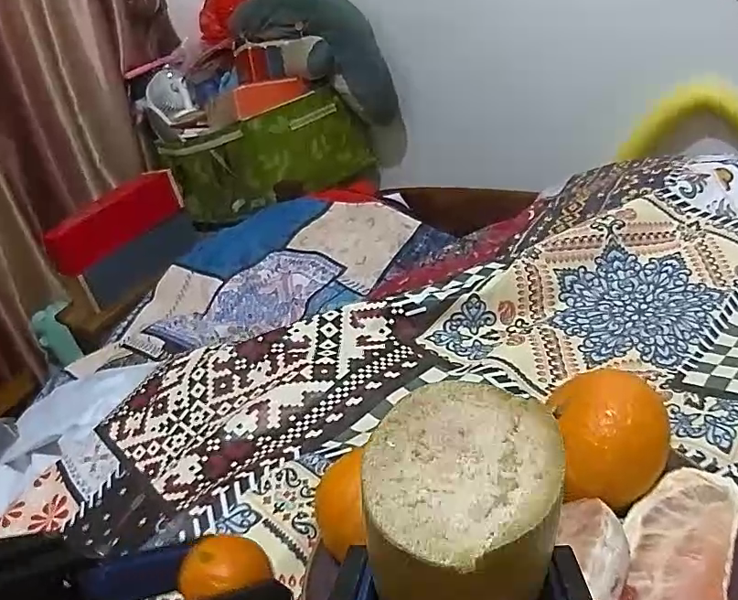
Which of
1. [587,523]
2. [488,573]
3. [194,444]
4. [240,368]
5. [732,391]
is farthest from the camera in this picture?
[240,368]

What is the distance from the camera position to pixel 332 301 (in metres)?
0.863

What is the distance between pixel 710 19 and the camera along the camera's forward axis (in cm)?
98.2

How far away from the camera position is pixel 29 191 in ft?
5.088

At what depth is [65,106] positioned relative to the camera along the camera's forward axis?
4.979ft

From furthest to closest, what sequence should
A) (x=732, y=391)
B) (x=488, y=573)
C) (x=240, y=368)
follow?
(x=240, y=368)
(x=732, y=391)
(x=488, y=573)

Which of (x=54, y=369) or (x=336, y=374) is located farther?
(x=54, y=369)

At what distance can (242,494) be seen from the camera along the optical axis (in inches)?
10.90

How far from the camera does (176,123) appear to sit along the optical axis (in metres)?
1.653

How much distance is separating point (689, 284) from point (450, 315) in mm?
182

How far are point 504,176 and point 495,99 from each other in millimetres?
232

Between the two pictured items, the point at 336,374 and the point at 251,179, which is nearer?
the point at 336,374

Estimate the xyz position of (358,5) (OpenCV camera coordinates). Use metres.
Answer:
(-0.062, -0.888, 1.531)

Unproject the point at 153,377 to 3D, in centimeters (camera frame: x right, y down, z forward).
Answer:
(-17.6, 5.5, 43.4)

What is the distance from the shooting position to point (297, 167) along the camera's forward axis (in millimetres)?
1546

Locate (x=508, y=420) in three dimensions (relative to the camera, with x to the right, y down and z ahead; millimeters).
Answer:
(25, 21, 97)

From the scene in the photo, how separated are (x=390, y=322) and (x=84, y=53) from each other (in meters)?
1.673

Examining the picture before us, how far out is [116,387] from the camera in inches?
27.93

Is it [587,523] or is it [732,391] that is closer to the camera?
[587,523]

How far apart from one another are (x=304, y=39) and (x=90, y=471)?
1422 mm

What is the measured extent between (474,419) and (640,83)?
1355 mm

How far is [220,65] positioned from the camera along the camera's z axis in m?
1.658

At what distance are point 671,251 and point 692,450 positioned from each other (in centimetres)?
21.2
